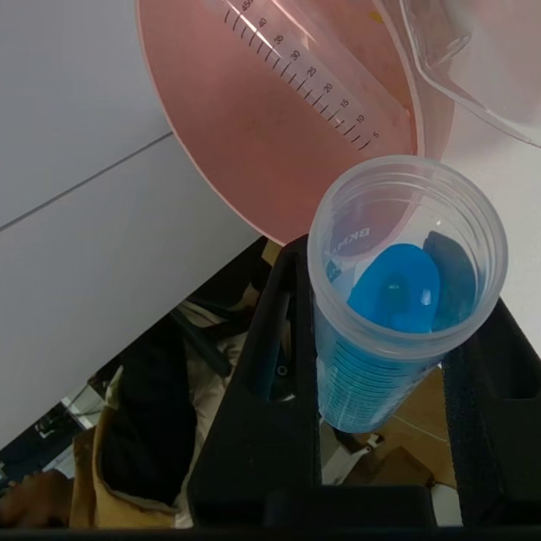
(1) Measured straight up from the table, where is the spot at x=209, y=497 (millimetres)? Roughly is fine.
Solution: 199 millimetres
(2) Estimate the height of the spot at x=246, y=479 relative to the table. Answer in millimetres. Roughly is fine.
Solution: 194 millimetres
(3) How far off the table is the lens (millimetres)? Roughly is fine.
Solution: 205 millimetres
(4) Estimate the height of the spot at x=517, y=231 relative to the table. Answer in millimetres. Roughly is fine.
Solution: 0 millimetres
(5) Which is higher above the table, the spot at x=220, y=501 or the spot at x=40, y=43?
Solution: The spot at x=220, y=501
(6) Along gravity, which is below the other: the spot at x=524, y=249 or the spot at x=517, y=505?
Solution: The spot at x=524, y=249
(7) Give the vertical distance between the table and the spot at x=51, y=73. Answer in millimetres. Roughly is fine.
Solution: 98 millimetres
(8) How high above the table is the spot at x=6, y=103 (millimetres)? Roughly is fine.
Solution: 127 millimetres
